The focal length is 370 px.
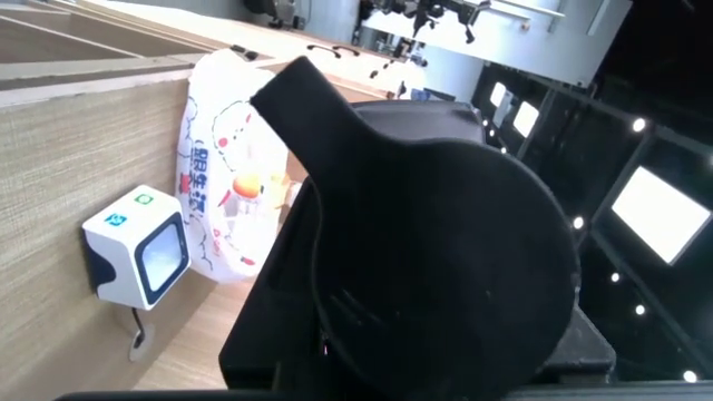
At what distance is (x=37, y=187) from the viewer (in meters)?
0.299

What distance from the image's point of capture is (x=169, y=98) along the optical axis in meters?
0.440

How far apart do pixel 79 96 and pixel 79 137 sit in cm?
3.8

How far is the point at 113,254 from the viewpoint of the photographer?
37.2cm

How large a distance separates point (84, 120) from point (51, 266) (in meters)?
0.142

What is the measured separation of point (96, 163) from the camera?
35.5 cm

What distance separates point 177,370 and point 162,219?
0.336 meters

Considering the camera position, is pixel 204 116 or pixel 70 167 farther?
pixel 204 116

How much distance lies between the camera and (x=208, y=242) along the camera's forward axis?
52.6 cm

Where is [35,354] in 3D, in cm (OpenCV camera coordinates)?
(-31.4, 15.3, 35.5)

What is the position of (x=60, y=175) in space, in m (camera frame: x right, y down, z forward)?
(-0.259, -0.022, 0.318)

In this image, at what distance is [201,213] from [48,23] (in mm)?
788

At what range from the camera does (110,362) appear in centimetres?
49.4

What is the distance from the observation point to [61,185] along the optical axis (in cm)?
32.2

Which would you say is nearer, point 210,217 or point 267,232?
point 210,217

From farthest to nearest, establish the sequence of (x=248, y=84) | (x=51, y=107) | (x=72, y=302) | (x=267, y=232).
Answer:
(x=267, y=232), (x=248, y=84), (x=72, y=302), (x=51, y=107)

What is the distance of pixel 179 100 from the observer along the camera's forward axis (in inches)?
18.22

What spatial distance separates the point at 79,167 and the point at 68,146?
0.026 meters

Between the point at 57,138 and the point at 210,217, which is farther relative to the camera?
the point at 210,217

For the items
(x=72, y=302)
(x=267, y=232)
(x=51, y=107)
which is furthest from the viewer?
(x=267, y=232)

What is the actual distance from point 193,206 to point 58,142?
0.203 metres

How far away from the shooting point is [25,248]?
12.06 inches

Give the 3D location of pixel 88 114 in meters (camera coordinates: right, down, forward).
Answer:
(-0.241, -0.078, 0.327)
